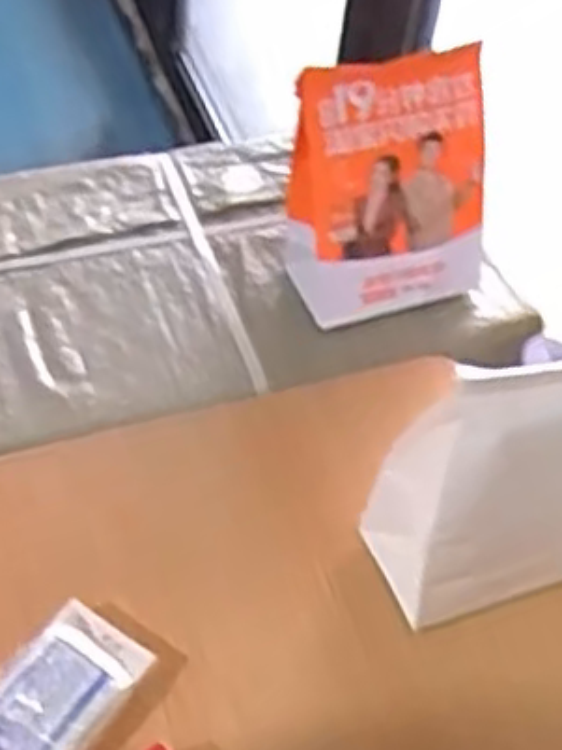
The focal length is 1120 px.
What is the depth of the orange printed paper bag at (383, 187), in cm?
91.6
